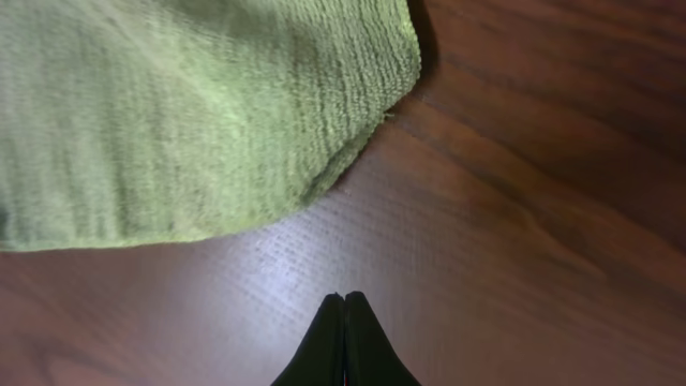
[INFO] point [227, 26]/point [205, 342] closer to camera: point [227, 26]
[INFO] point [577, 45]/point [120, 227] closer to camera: point [577, 45]
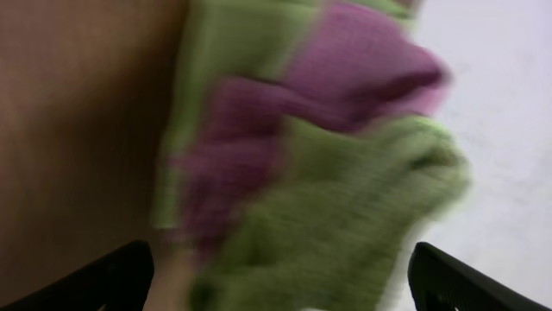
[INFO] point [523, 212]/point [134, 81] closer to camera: point [134, 81]
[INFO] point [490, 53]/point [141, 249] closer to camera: point [141, 249]
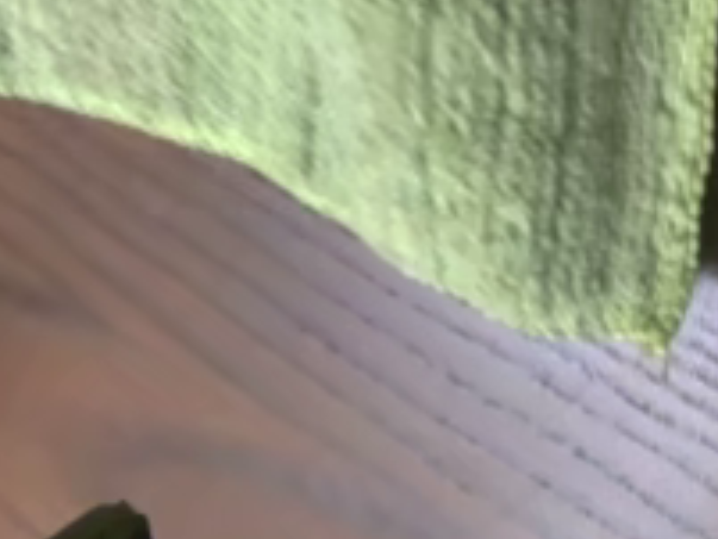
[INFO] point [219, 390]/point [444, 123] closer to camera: point [444, 123]
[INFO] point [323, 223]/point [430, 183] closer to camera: point [430, 183]
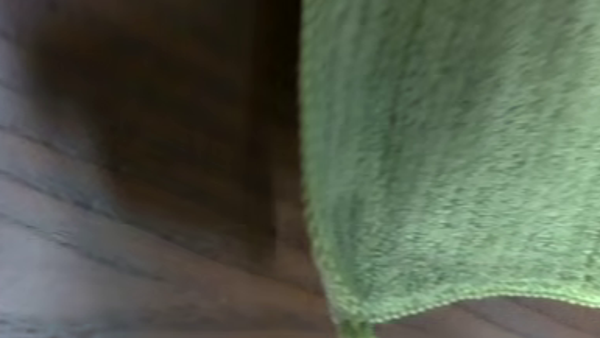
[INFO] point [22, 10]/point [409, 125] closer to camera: point [22, 10]
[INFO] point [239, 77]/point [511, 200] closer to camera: point [239, 77]
